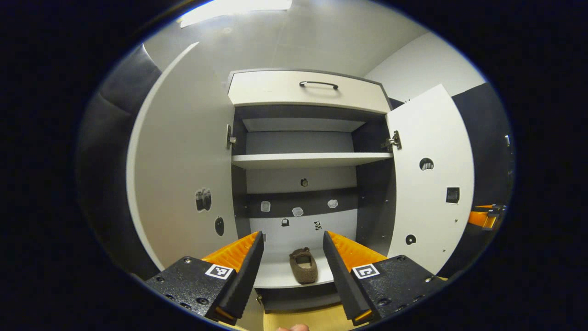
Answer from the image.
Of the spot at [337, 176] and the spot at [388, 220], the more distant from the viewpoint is the spot at [337, 176].
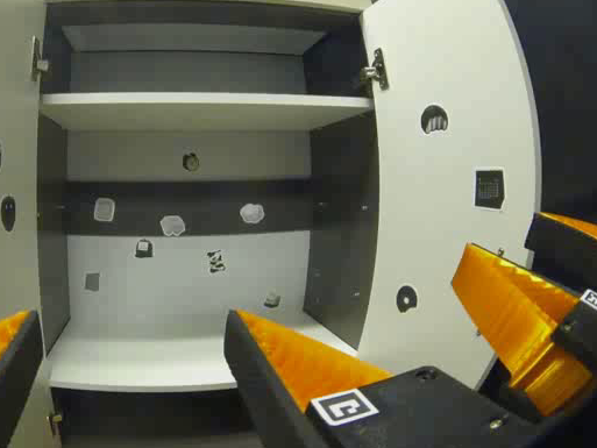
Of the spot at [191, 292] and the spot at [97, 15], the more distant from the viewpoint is the spot at [191, 292].
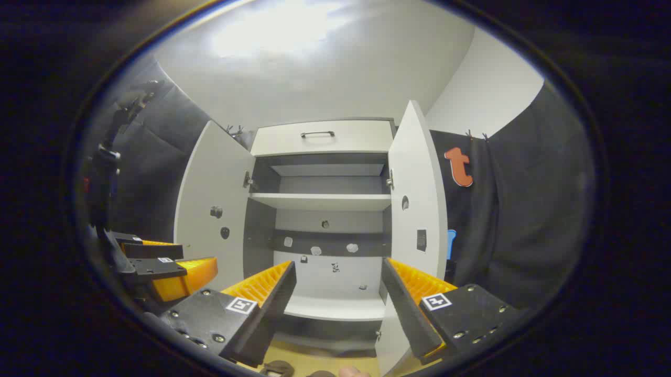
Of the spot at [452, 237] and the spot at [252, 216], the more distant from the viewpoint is the spot at [452, 237].
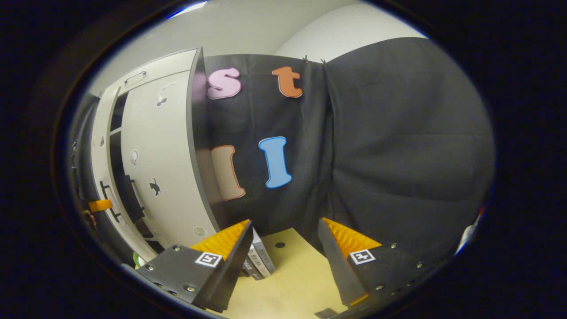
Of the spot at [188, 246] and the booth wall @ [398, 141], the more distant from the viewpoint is the booth wall @ [398, 141].
